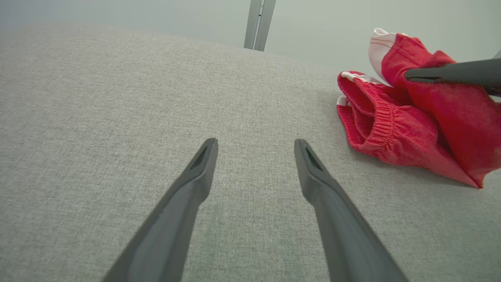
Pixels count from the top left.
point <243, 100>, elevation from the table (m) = 0.00
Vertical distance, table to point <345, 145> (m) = 0.00
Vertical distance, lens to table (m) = 0.14
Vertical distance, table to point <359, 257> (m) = 0.09
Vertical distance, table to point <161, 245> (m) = 0.07
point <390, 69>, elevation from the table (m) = 0.07
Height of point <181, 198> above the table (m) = 0.07
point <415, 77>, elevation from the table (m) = 0.08
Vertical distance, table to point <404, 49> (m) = 0.09
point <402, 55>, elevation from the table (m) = 0.08
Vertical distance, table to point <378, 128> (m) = 0.04
